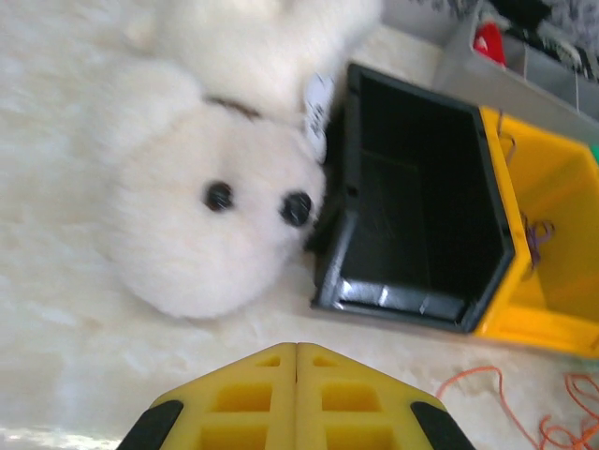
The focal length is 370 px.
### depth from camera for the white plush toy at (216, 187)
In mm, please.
168 millimeters

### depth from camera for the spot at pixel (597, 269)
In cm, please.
29.2 centimeters

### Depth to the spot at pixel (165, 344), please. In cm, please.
22.1 centimeters

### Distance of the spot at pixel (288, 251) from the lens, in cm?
21.9 centimeters

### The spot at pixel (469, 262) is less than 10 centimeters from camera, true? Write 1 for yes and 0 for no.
0

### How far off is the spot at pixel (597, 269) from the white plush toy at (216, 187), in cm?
31.0 centimeters

